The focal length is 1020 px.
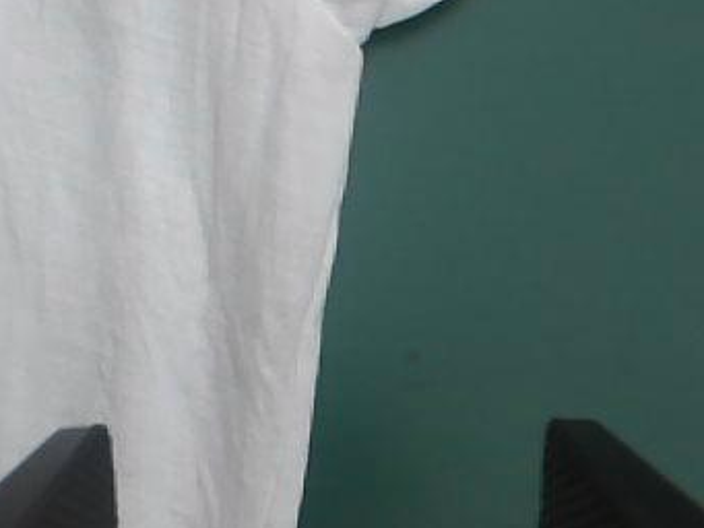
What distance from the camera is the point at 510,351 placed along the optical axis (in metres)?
0.268

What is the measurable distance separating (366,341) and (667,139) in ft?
0.325

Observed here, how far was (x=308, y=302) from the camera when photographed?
0.861 ft

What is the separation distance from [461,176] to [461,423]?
0.065 meters

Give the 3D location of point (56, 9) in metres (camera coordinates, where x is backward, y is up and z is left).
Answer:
(-0.262, 0.067, 0.077)

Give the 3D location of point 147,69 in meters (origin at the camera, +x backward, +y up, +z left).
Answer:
(-0.264, 0.051, 0.054)

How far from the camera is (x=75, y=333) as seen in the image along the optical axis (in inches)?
9.81

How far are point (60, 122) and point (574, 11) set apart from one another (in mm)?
142

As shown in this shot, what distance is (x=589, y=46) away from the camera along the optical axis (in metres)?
0.280

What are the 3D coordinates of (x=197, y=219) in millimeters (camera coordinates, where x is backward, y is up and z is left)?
(-261, 11, 40)

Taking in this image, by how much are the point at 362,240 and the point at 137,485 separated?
84 mm

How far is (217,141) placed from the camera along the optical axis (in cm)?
26.5

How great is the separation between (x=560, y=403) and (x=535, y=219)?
48 mm

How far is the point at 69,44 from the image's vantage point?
26.2cm

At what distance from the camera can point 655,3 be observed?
28.4 centimetres

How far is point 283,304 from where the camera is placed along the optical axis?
261 millimetres

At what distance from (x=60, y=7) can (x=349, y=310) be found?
0.359 ft

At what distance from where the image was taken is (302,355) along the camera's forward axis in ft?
0.856
